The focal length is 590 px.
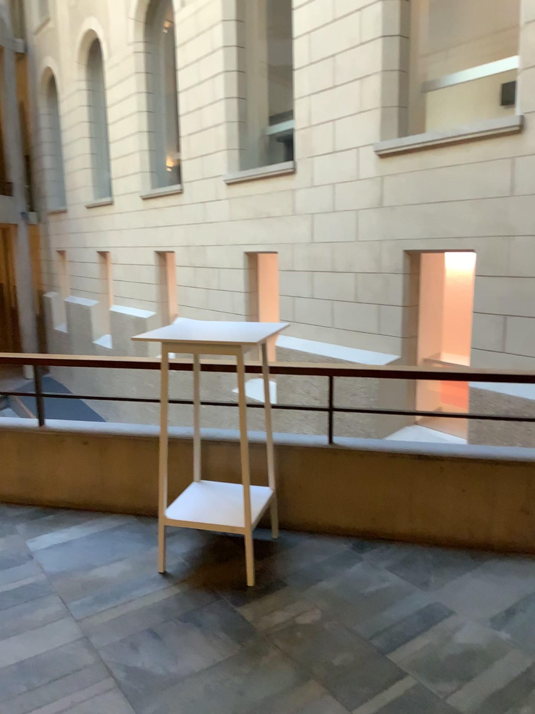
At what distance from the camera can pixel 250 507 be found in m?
2.84

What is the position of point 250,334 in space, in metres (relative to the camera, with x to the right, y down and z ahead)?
(-0.07, -0.07, 2.80)

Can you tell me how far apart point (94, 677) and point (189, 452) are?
138 cm

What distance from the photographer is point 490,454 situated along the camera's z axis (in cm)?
306

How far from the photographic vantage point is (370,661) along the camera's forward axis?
227 centimetres

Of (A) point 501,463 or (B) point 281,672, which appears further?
(A) point 501,463

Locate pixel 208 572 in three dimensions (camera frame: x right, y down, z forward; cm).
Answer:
(-28, 108, 287)

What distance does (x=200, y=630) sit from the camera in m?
2.44

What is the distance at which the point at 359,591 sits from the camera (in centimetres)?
271

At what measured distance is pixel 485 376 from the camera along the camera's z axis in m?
3.05

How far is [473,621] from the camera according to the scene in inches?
97.5

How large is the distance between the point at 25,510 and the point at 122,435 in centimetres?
77

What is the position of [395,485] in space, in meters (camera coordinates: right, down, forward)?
(0.69, 0.73, 3.18)

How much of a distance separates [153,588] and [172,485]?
67 cm

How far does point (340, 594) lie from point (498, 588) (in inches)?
28.8

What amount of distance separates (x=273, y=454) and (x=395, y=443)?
2.22 feet

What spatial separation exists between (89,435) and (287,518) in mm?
1285

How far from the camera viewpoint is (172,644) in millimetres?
2363

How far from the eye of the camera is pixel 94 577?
9.33ft
